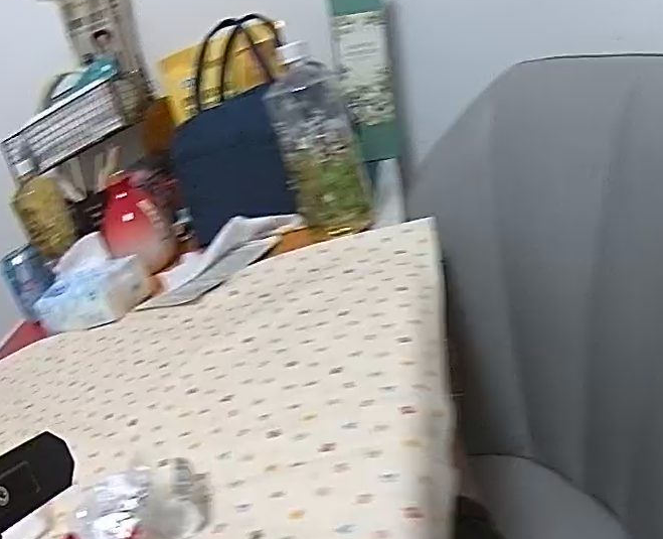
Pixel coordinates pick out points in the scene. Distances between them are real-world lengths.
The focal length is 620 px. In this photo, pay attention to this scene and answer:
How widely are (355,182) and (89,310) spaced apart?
1.155 feet

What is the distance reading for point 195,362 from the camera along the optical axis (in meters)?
0.543

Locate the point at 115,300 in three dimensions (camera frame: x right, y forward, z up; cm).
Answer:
(-26.4, 72.1, -2.6)

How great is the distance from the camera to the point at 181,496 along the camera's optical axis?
1.100ft

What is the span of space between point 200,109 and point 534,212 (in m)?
0.462

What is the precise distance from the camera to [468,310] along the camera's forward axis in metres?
0.697

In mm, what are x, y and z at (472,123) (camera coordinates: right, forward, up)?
(153, 688, 171)

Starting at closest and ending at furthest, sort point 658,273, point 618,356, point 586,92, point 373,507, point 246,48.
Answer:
point 373,507, point 658,273, point 618,356, point 586,92, point 246,48

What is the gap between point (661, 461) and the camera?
43.6 centimetres

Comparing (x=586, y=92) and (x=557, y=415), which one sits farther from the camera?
(x=557, y=415)

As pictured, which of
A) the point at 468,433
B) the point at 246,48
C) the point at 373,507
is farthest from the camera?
the point at 246,48

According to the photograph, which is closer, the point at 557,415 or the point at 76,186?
the point at 557,415

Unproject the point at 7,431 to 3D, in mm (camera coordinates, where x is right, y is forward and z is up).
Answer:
(-350, 572, -143)

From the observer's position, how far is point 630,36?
38.46 inches

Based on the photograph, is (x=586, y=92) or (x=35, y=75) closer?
(x=586, y=92)

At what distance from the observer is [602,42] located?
990 mm

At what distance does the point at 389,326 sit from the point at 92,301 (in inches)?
16.07

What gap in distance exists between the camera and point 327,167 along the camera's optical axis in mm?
698

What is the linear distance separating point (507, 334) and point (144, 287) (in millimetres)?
452

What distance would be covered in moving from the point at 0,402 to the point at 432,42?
85.7 centimetres

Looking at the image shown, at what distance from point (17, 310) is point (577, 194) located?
120.6cm

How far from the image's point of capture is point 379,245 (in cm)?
64.2

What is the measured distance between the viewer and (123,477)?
0.348 m
